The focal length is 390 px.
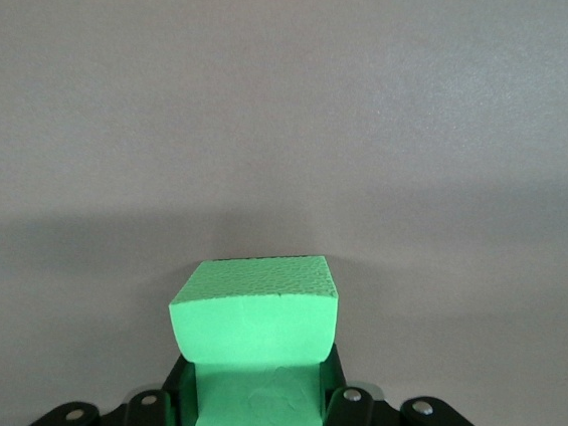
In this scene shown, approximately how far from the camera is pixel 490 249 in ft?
0.640

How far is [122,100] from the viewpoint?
187 millimetres

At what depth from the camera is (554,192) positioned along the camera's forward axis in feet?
0.627

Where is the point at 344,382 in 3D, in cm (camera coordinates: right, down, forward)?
(2.0, 5.6, 12.6)

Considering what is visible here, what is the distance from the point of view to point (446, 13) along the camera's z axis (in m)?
0.182

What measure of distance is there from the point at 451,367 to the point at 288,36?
187 millimetres

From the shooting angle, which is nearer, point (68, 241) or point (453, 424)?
point (453, 424)

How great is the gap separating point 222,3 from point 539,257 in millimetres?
200

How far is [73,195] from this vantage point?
0.633 ft

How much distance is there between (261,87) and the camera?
0.187 metres

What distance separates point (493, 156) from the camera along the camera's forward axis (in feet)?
0.621

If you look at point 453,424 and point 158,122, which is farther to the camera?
point 158,122

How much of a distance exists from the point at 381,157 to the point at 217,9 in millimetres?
104

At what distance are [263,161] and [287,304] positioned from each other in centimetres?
8.3

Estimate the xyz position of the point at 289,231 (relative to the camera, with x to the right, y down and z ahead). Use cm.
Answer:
(0.2, 0.9, 19.5)

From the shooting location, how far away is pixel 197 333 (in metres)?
0.133

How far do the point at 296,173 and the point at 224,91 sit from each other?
0.169ft

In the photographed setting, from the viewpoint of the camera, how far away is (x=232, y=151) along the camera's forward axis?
0.190 metres

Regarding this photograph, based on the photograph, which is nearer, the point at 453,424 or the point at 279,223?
the point at 453,424

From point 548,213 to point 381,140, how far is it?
0.302ft

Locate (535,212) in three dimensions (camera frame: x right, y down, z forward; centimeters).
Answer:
(12.6, 0.0, 19.2)
